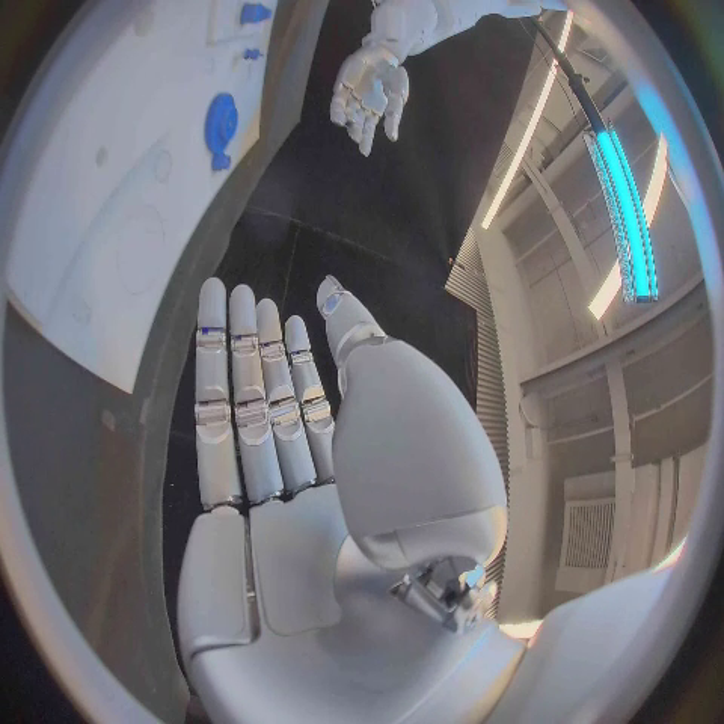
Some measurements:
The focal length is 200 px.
The image puts pixel x=414, y=305 at a depth of 100.8 cm.
Pixel x=478, y=234 is farther from the camera than pixel x=198, y=285 by 152.4 cm.
Looking through the camera, pixel x=466, y=160 is about 72.6 cm away.
The camera sees pixel x=454, y=251 at a depth of 116.9 cm.
Pixel x=451, y=231 is at a depth of 106.3 cm.
The z-distance from the camera to pixel x=500, y=195 is 156.5 cm.
The distance from pixel x=451, y=231 to pixel x=478, y=234 is 111.4 cm.
